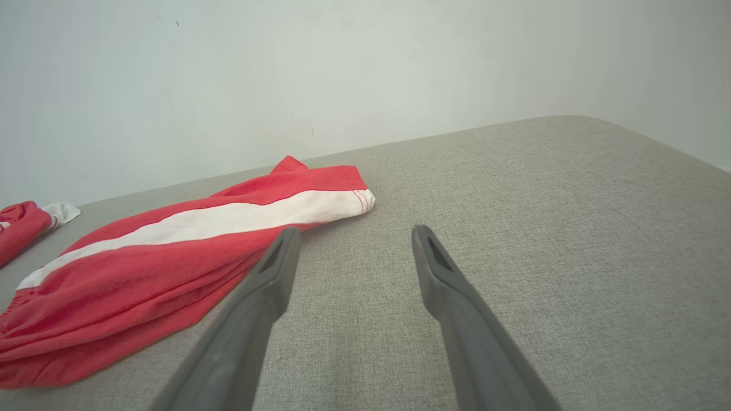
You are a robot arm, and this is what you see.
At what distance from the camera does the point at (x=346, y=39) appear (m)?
About 0.519 m
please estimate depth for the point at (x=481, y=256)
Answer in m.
About 0.211 m
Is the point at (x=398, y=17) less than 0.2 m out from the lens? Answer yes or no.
No
